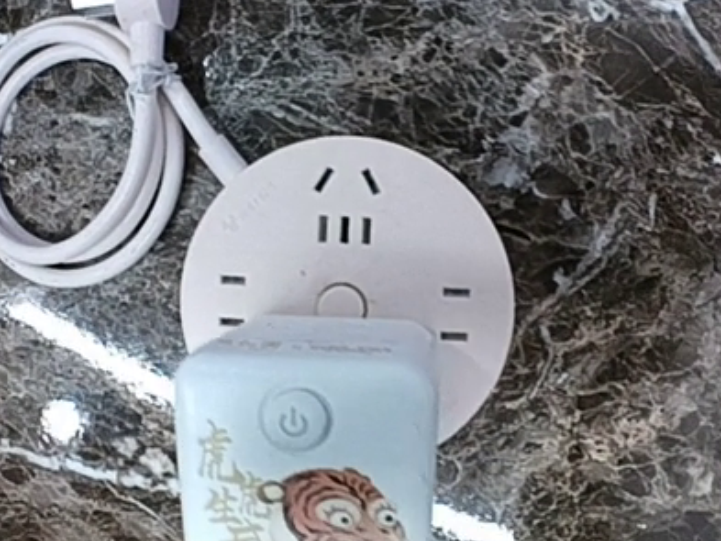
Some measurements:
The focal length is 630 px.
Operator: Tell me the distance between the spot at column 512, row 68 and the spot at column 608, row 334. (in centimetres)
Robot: Roughly 9.6 centimetres.
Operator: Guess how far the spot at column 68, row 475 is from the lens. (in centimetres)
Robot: About 22.8 centimetres.
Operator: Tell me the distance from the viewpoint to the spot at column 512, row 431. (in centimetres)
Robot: It's 20.8 centimetres away.
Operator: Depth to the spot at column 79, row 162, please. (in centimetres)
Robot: It's about 22.0 centimetres away.
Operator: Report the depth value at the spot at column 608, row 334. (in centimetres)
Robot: I'd say 20.3 centimetres.
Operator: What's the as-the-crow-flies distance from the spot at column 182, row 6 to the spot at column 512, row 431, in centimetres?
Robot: Looks like 19.3 centimetres.
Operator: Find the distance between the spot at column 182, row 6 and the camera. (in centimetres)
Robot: Somewhere near 21.2 centimetres.
